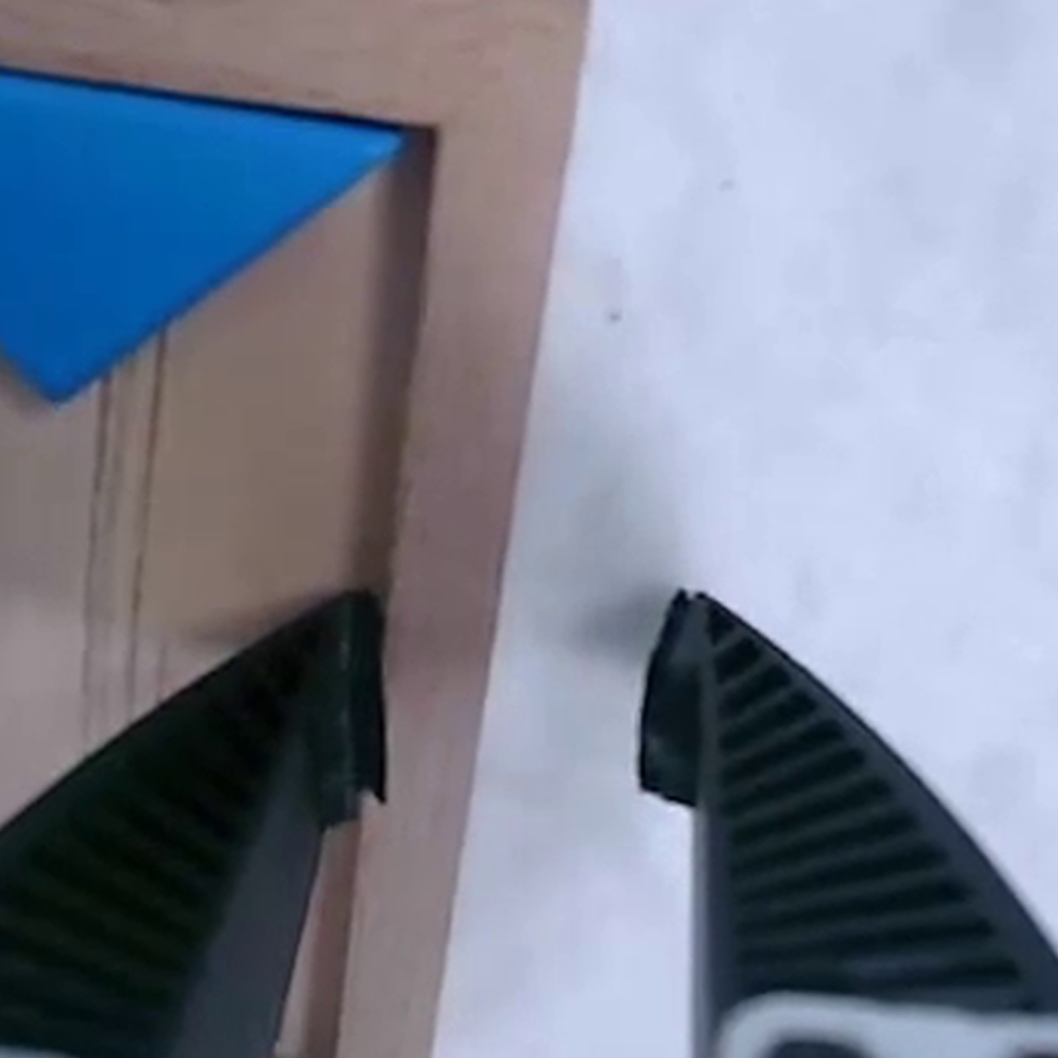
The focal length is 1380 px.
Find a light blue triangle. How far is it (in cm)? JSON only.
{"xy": [78, 210], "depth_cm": 10.4}
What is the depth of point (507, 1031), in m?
0.141
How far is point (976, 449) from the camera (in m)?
0.115
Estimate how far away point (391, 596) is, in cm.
11.8
